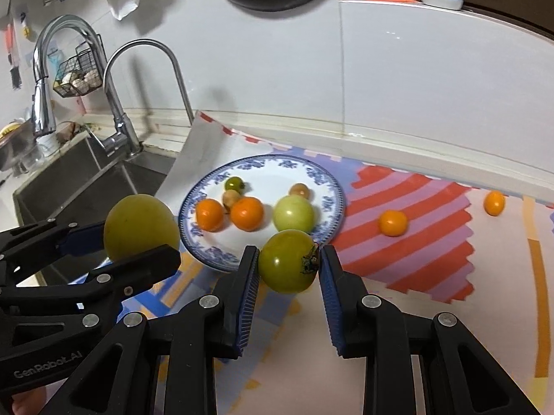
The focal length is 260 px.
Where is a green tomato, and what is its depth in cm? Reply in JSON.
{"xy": [288, 258], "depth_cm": 10.5}
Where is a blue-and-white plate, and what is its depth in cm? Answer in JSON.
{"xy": [270, 175], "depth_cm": 39.0}
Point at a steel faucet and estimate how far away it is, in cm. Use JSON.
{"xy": [123, 132], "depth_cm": 51.5}
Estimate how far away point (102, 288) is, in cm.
8.3
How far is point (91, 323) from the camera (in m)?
0.06
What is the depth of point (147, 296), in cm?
24.4
